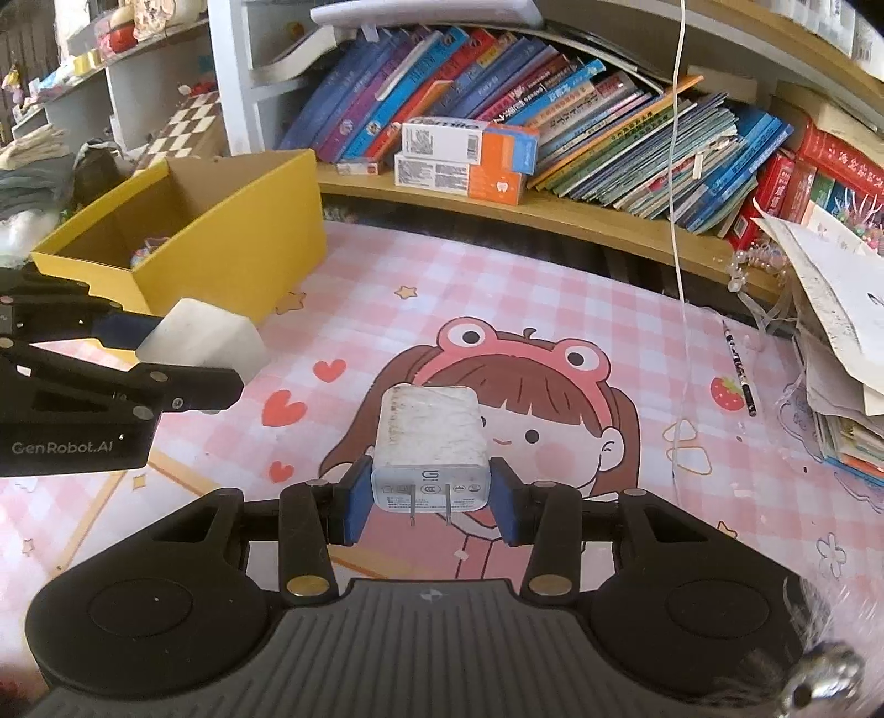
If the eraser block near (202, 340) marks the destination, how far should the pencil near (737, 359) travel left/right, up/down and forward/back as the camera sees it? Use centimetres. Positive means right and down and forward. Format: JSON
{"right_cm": -39.6, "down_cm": -0.4, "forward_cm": -14.9}
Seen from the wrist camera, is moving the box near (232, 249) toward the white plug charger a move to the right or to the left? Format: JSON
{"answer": "right"}
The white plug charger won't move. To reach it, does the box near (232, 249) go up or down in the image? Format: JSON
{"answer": "down"}
